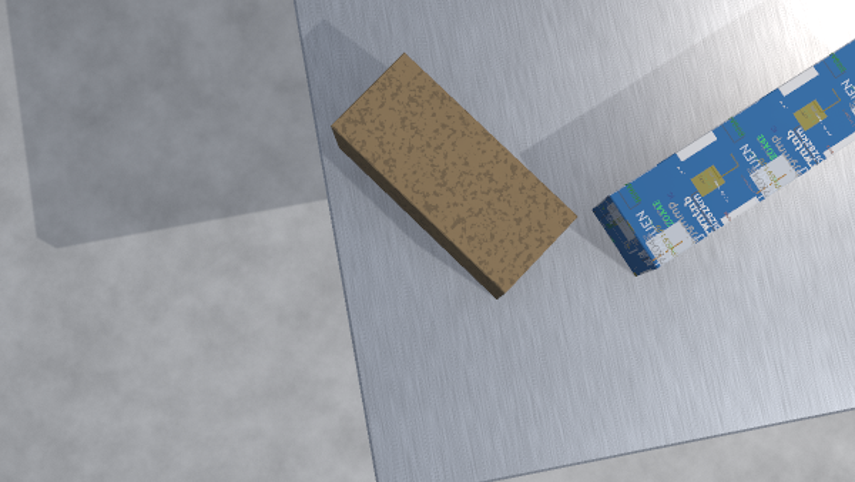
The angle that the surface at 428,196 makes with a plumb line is 90°.
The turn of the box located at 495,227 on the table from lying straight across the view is 44°.
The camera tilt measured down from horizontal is 84°.
